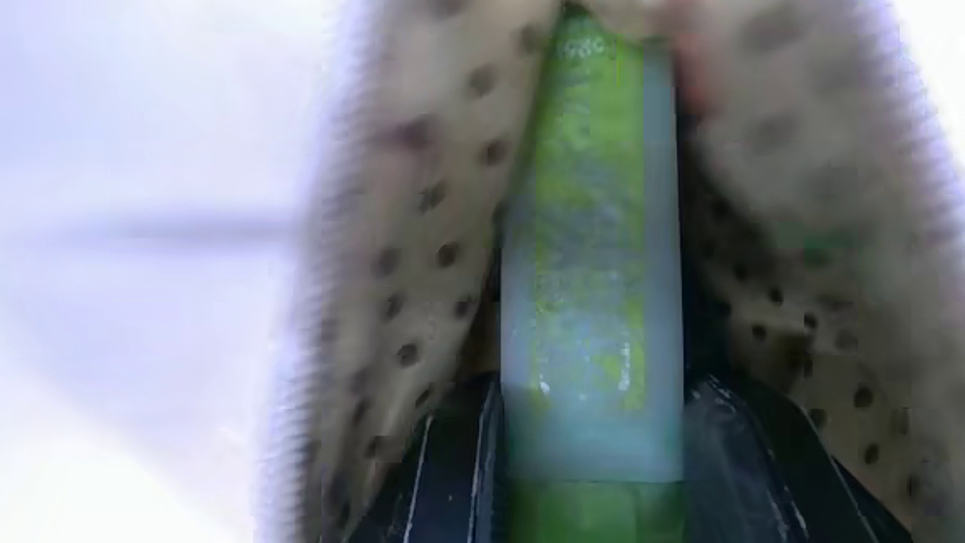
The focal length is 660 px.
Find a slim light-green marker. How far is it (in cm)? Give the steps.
Position in the image: (588, 260)
Opposite edges: (501, 371), (682, 370)
Size in the image = √((682 − 501)² + (371 − 370)²) = 181 px
Physical size ≈ 2.3 cm
Distance from the camera = focal length × physical size ÷ size in the image = 660 × 2.3 ÷ 181 = 8.4 cm
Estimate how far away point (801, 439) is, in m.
0.068
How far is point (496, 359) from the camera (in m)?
0.090
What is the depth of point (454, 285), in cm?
8.4
